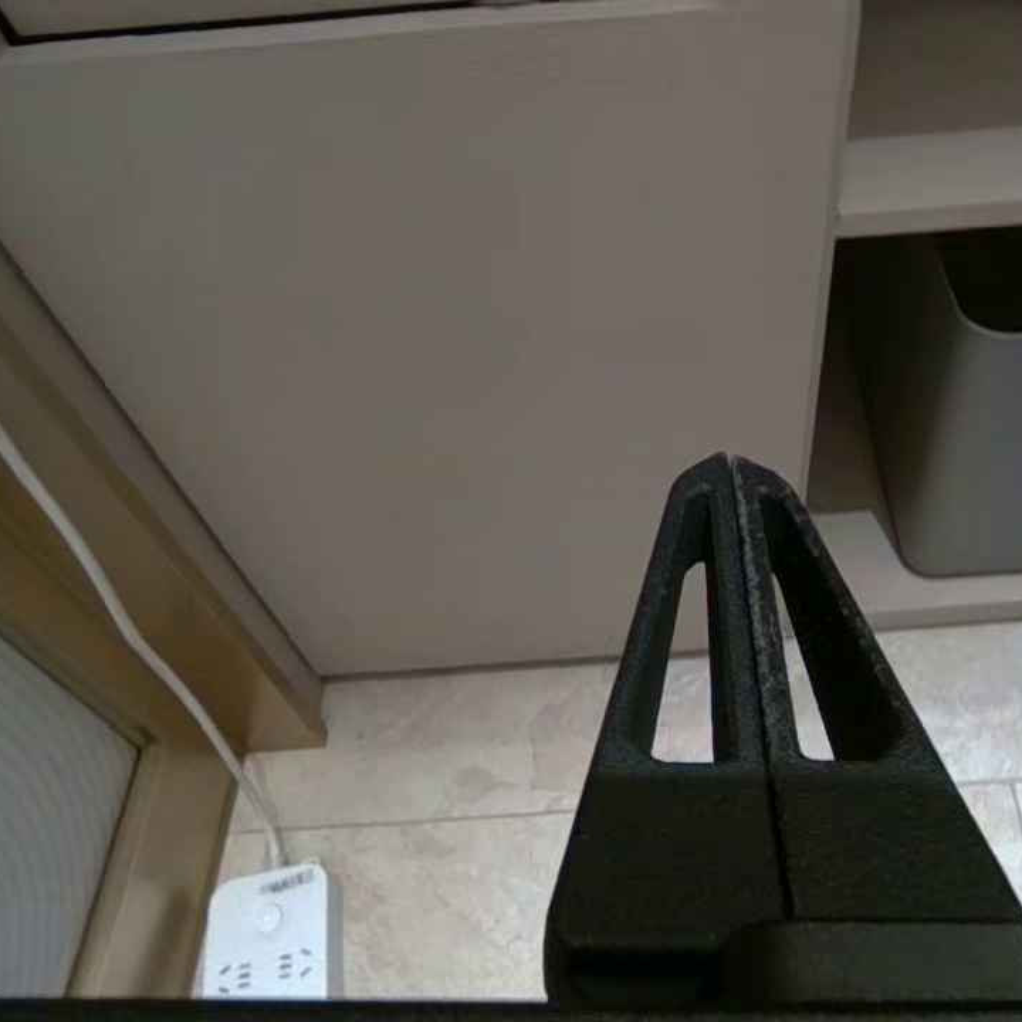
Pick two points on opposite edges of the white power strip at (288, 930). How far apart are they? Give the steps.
Physical size ≈ 9.8 cm
Edges: (207, 930), (339, 930)
Size in the image = 339 − 207 = 132 px
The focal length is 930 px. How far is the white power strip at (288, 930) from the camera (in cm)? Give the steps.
Distance from the camera = focal length × physical size ÷ size in the image = 930 × 9.8 ÷ 132 = 69.0 cm
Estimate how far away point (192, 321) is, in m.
0.490
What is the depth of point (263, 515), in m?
0.625
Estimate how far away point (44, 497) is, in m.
0.470
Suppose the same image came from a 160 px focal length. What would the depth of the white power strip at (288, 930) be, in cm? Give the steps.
Distance from the camera = focal length × physical size ÷ size in the image = 160 × 9.8 ÷ 132 = 11.9 cm
